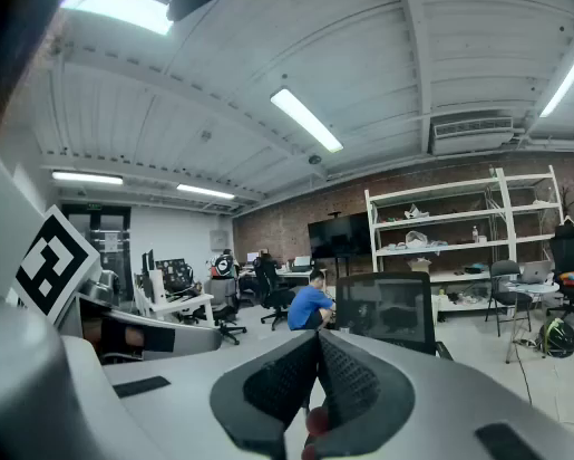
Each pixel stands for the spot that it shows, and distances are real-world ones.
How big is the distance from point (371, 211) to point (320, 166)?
5.304ft

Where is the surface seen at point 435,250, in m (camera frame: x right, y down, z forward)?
(2.010, 0.239, 1.764)

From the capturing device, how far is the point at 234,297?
7.725ft

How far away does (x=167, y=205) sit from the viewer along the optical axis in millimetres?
4485

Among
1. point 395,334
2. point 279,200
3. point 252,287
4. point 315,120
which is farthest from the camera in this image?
point 279,200

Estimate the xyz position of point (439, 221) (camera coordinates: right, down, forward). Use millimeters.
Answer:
(2472, -208, 2104)

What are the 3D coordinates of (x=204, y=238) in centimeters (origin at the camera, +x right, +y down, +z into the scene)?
(-273.5, 23.6, 549.4)

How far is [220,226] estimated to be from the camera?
19.651ft

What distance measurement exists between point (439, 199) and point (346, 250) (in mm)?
1988

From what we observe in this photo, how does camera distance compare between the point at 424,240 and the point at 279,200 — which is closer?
the point at 424,240

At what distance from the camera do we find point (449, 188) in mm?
1784

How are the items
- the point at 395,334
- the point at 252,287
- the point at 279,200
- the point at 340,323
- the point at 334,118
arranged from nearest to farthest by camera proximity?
the point at 395,334, the point at 340,323, the point at 334,118, the point at 252,287, the point at 279,200

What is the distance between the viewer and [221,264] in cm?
255.8

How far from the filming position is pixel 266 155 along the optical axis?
3232 mm

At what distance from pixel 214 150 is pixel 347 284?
312.9cm

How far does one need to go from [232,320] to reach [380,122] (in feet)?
13.963

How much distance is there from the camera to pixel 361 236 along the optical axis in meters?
2.777

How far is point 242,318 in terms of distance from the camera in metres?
3.079

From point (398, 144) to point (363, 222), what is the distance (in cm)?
171.7

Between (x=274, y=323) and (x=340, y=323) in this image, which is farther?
(x=274, y=323)

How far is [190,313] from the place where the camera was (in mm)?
3126

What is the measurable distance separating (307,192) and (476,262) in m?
3.889

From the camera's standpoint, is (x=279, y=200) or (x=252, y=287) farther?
(x=279, y=200)
